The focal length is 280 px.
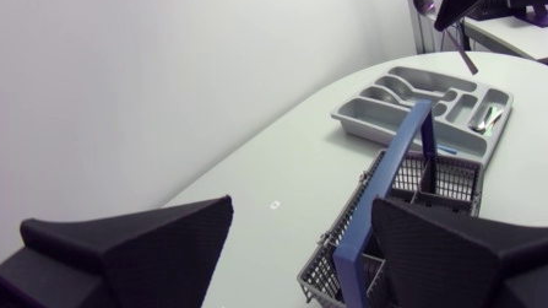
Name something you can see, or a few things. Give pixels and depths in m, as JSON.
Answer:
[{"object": "basket", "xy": [343, 260], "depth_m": 0.170}]

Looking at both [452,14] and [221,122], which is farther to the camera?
[221,122]

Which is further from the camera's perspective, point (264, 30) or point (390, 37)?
point (390, 37)

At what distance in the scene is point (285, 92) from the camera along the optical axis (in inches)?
32.69

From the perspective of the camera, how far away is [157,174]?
0.666m

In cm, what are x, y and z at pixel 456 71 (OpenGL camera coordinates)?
(53.9, 24.0, -67.0)

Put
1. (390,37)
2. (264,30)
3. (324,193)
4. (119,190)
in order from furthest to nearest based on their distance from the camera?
(390,37)
(264,30)
(119,190)
(324,193)

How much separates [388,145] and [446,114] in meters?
0.141

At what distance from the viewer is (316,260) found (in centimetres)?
28.3

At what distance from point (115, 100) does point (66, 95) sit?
4.87 inches

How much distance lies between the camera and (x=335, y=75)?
0.934m

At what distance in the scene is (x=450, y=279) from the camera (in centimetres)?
5.2

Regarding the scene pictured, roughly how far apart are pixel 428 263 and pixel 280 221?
450 mm

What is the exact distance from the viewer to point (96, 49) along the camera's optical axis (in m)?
0.493

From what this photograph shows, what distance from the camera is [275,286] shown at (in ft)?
1.294

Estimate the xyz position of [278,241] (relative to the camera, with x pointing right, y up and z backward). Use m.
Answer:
(0.006, -0.151, -0.465)

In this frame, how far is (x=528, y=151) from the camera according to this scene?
36.1 cm

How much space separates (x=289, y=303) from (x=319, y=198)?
210 millimetres
